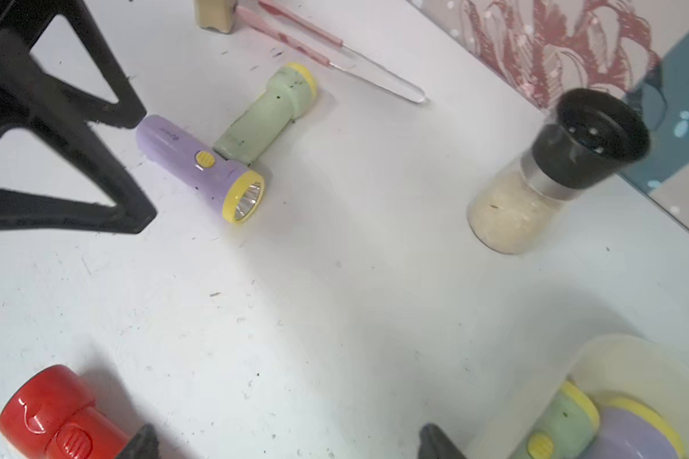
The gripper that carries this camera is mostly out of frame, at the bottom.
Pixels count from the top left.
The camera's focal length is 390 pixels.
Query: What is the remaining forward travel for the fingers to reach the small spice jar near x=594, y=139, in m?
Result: 0.194 meters ahead.
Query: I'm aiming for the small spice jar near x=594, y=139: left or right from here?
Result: From what I can see, right.
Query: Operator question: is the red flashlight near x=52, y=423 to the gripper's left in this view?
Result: yes
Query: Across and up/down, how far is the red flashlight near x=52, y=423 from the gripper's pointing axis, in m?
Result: It's 0.140 meters left and 0.110 meters down in the gripper's frame.
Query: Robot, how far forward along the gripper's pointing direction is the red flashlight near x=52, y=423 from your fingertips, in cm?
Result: Estimated 9.0 centimeters.
